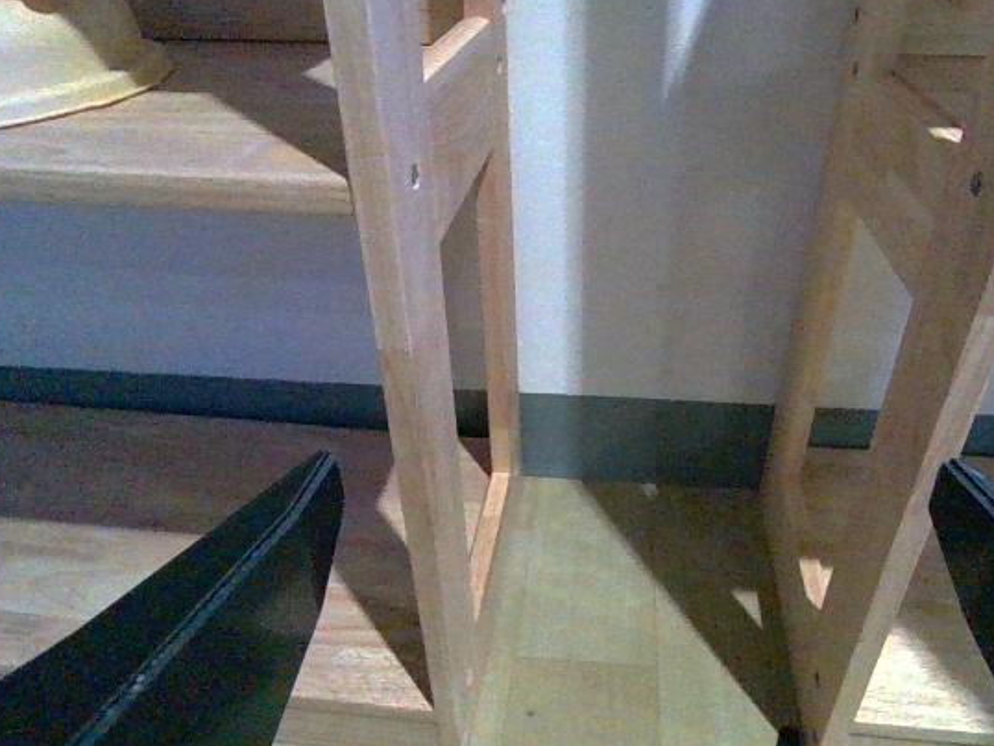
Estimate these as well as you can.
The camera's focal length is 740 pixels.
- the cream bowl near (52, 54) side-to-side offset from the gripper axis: 28cm left
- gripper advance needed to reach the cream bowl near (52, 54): 33cm
